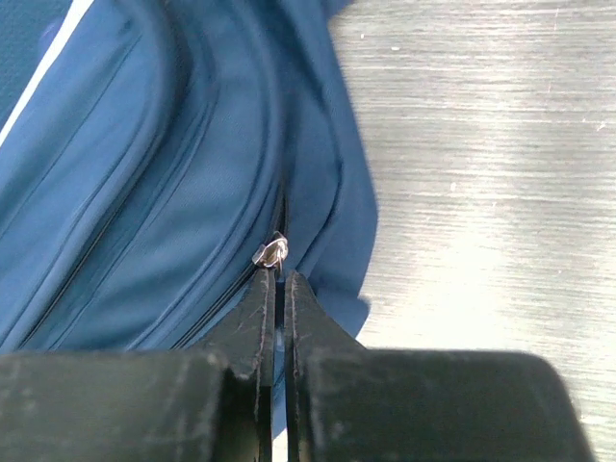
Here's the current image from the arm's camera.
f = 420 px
(1) What is the distance between the camera and the spot at pixel (220, 179)?
a) 82 millimeters
b) 143 millimeters
c) 442 millimeters
d) 252 millimeters
Solution: b
(2) Let me know the depth of the spot at pixel (570, 230).
a) 252 millimeters
b) 149 millimeters
Solution: a
(3) Taking depth into account, what's the distance between the spot at pixel (17, 287) and the spot at pixel (120, 184)?
a) 117 millimeters
b) 62 millimeters
Solution: b
